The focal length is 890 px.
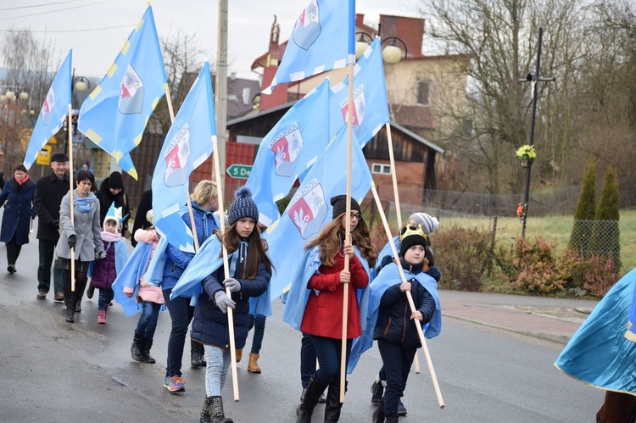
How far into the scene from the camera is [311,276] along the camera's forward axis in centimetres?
642

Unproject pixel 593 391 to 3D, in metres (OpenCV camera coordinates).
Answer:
(2.81, 1.83, 9.06)

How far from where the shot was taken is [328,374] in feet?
20.8

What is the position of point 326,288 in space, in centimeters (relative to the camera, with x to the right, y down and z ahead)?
(6, 55, 637)

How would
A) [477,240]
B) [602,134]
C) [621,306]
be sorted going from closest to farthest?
1. [621,306]
2. [477,240]
3. [602,134]

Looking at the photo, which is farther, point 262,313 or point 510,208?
point 510,208

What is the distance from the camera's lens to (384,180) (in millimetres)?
44438

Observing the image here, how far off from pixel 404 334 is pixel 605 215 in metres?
15.1

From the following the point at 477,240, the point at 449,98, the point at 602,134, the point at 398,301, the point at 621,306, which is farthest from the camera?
the point at 449,98

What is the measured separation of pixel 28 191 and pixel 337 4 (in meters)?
8.84

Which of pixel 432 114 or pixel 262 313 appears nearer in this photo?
pixel 262 313

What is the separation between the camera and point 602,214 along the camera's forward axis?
20.4 m

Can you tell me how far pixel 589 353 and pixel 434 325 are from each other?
1.79 metres

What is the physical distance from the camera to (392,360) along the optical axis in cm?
652

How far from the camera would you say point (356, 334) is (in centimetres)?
642

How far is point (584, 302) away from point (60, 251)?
1070cm

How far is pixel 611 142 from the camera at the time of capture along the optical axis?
107ft

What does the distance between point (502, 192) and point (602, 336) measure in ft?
116

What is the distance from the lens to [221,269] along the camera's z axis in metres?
6.44

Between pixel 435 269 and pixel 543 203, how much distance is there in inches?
1134

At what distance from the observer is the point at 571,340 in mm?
5496

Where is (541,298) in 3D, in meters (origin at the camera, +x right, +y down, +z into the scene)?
(4.41, 1.72, 17.53)

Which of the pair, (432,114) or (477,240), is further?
(432,114)
